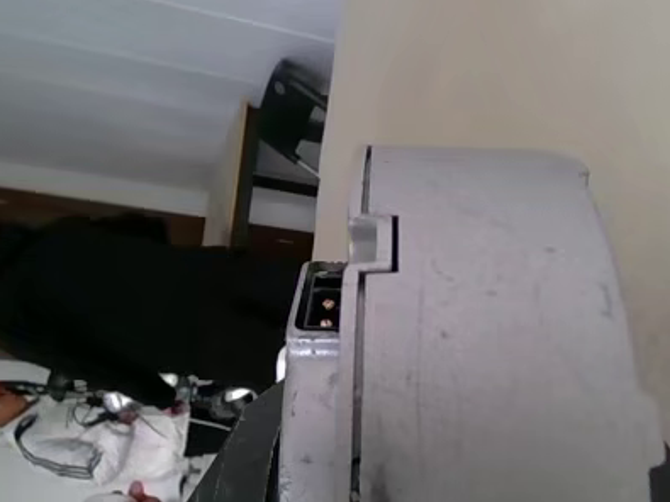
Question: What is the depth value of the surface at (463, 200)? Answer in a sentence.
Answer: I'd say 3 inches.

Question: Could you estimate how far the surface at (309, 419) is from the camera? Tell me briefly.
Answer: Maybe 3 inches.

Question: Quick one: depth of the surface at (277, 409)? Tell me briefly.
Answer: Depth: 3 inches.

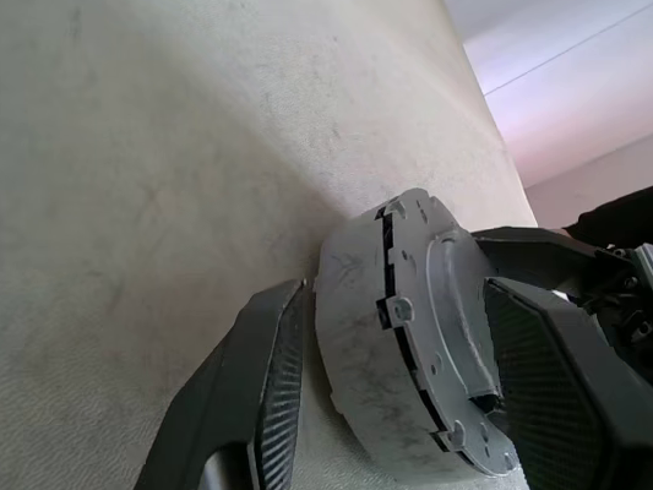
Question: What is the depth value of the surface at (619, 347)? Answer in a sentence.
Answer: I'd say 7 inches.

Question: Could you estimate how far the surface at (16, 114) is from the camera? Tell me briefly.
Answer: Maybe 4 inches.

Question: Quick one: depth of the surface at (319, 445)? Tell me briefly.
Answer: Depth: 5 inches.

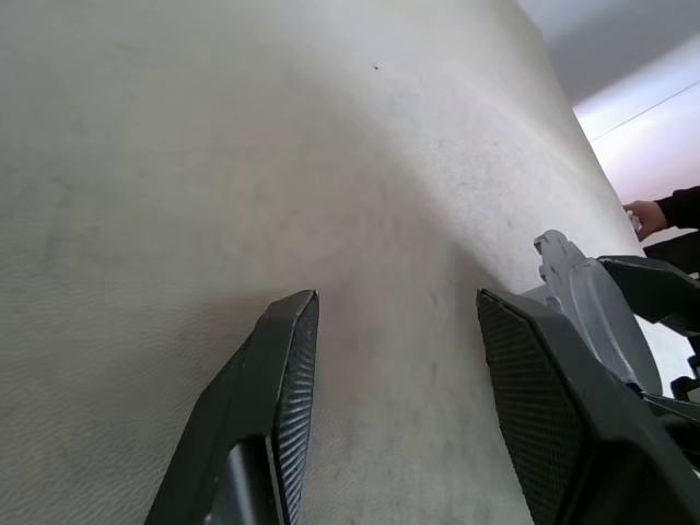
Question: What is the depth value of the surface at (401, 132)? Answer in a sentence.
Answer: I'd say 7 inches.

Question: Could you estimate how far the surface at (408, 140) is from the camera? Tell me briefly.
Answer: Maybe 7 inches.

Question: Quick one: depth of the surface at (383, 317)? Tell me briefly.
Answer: Depth: 5 inches.

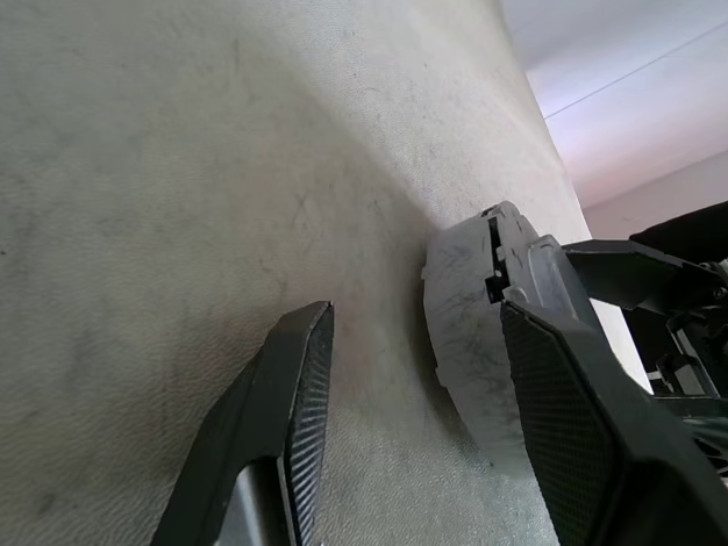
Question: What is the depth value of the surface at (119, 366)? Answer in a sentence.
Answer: I'd say 3 inches.

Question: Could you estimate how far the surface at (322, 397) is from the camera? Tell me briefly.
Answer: Maybe 4 inches.

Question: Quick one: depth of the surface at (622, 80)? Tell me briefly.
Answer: Depth: 32 inches.

